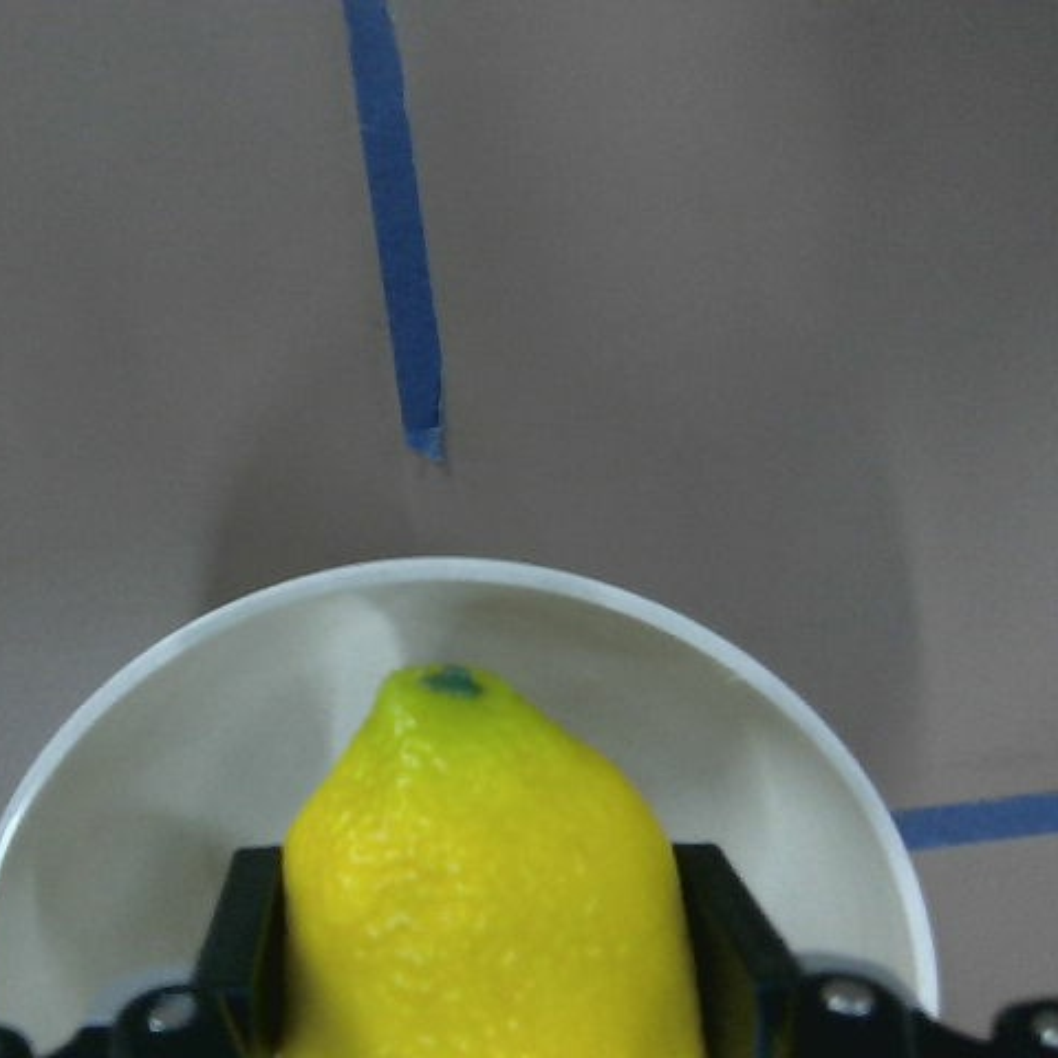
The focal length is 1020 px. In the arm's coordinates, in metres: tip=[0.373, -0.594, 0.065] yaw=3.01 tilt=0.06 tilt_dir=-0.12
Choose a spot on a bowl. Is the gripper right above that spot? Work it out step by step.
Bowl: at (190, 761)
Where the gripper would land: (477, 905)
Offset right in the image: about -0.053 m
Offset up in the image: about 0.013 m
Image right, in the arm's axes = (cos(yaw), sin(yaw)) = (cos(3.01), sin(3.01)) = (-0.991, 0.131)
Image up, in the arm's axes = (-sin(yaw), cos(yaw)) = (-0.131, -0.991)
Move = offset right * image right + offset up * image up = -0.053 * (-0.991, 0.131) + 0.013 * (-0.131, -0.991) = (0.051, -0.020) m
Goal = tip + move = (0.373, -0.594) + (0.051, -0.020) = (0.424, -0.614) m
Length of the move = sqrt(0.051^2 + (-0.020)^2) = 0.055 m
Lined up (within 0.02 m)? 0.055 >= 0.02, so no
